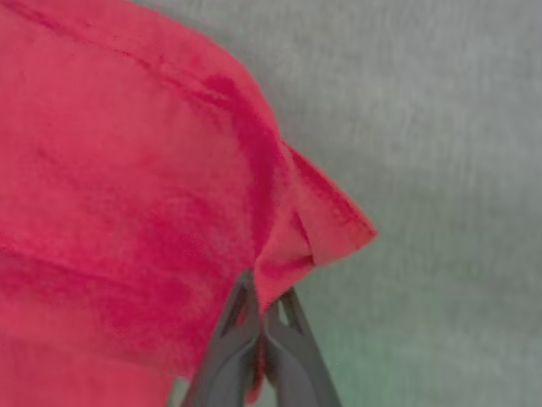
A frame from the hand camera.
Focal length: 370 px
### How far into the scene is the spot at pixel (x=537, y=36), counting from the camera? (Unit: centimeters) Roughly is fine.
Looks like 16 cm.

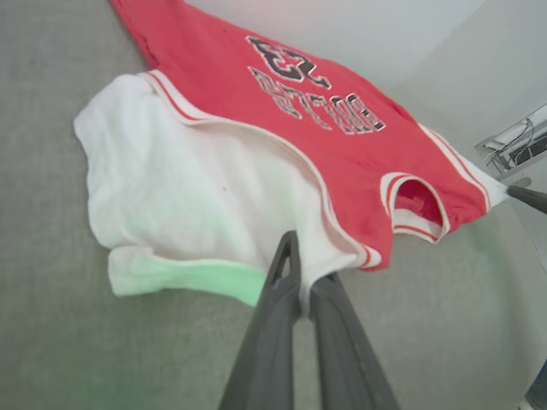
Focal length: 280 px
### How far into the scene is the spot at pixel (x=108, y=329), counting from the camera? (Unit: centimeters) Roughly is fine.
Looks like 14 cm.

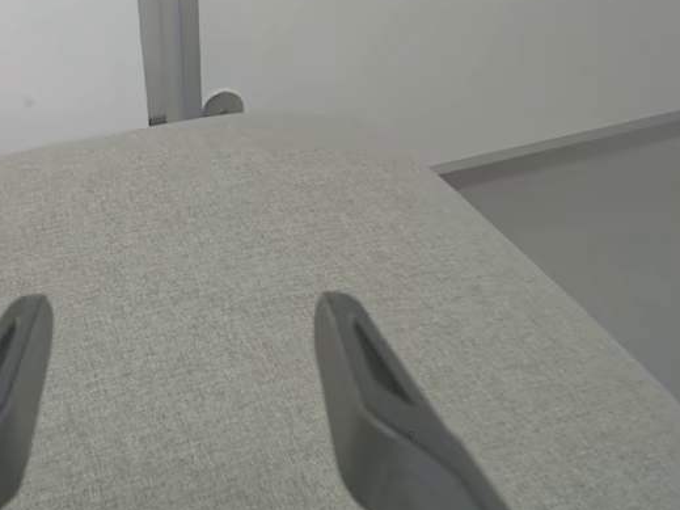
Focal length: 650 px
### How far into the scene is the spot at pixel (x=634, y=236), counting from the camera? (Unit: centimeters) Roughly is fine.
Looks like 89 cm.

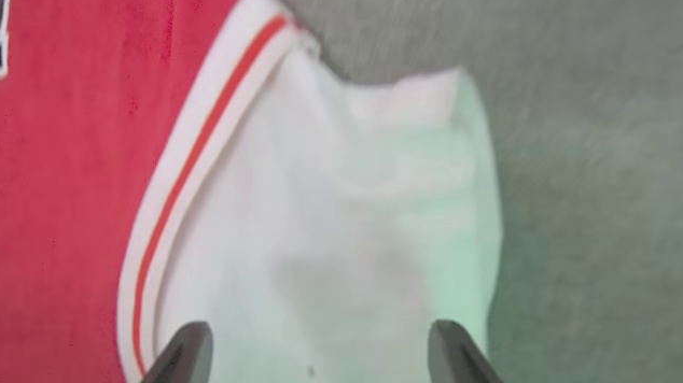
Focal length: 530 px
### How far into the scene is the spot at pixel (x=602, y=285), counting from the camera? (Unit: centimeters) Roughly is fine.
Looks like 13 cm.

